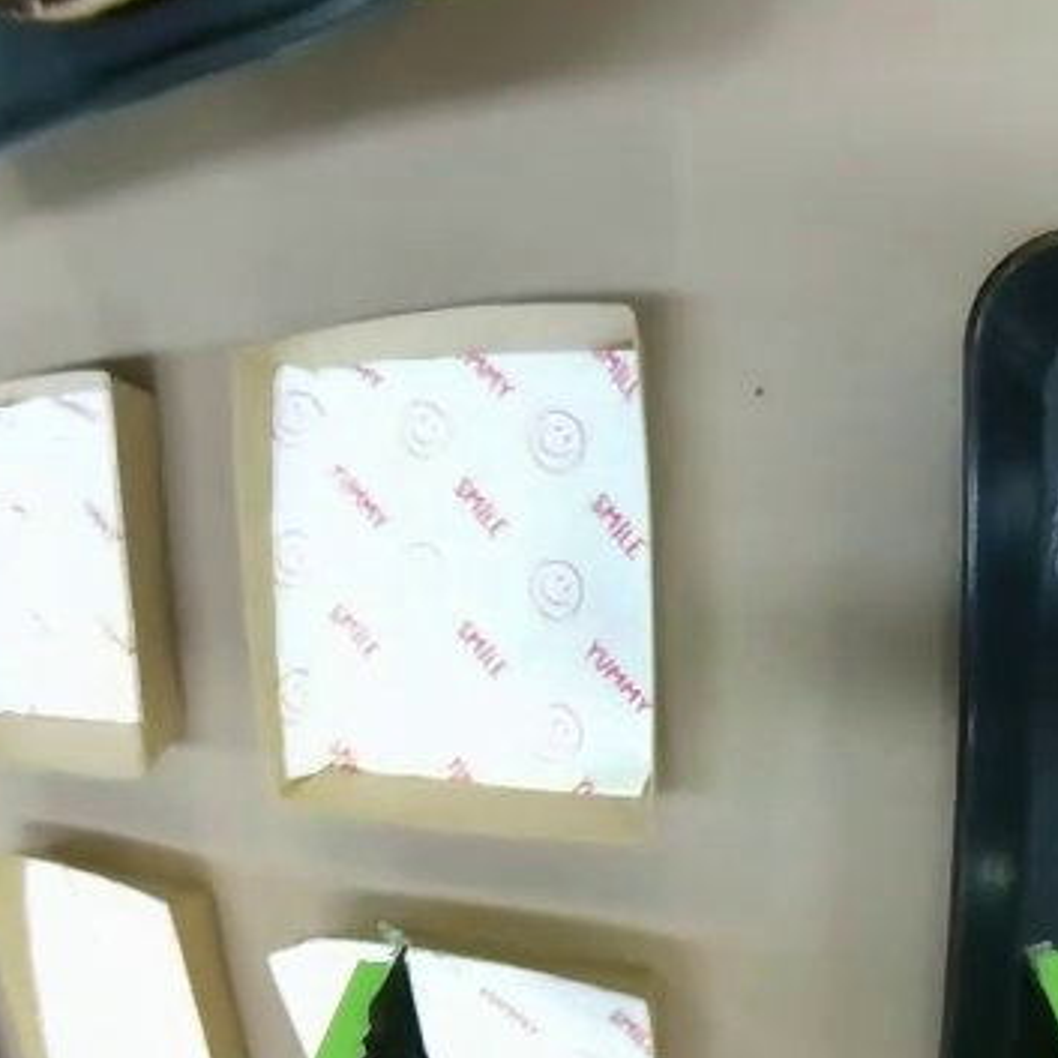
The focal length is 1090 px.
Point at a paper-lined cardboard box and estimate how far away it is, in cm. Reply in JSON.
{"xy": [442, 463], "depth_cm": 32.0}
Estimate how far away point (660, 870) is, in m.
0.332
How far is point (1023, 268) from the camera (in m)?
0.233
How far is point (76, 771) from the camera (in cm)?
37.9
